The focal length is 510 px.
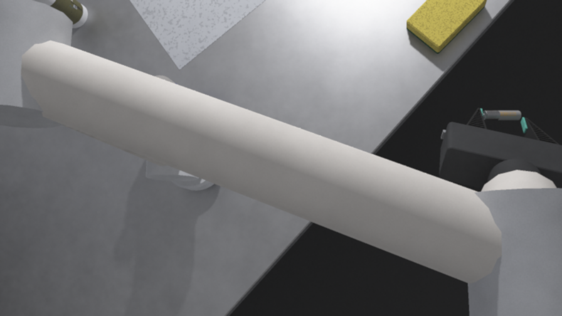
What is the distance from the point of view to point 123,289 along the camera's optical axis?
89.0 cm

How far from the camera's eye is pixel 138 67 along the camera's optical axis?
95.7 centimetres

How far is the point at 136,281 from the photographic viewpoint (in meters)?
0.89

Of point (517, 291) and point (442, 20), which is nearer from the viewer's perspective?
point (517, 291)

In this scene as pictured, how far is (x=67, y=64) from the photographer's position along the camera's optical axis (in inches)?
15.27

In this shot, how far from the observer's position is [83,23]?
1.00 metres

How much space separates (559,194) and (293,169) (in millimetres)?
168

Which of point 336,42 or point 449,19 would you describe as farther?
point 336,42

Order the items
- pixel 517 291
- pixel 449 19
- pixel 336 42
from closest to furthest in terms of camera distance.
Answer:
pixel 517 291 < pixel 449 19 < pixel 336 42

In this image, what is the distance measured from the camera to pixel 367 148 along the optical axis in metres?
0.83

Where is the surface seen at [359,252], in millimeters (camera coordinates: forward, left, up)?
(1497, -232, -278)

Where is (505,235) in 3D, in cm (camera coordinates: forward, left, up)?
(32.2, -14.2, -4.9)

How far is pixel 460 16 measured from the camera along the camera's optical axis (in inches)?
31.63

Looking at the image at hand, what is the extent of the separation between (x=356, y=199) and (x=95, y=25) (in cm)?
82.8

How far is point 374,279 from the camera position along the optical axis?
1.48 meters

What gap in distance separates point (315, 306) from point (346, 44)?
2.932ft

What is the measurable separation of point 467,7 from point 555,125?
2.635 feet

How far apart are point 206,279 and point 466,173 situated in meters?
0.54

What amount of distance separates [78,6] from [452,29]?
2.256 ft

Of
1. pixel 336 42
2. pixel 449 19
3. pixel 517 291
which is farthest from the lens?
pixel 336 42

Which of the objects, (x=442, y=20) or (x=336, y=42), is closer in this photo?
(x=442, y=20)

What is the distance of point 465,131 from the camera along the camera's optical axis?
47.7 cm

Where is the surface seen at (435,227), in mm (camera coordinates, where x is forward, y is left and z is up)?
(330, -100, -45)
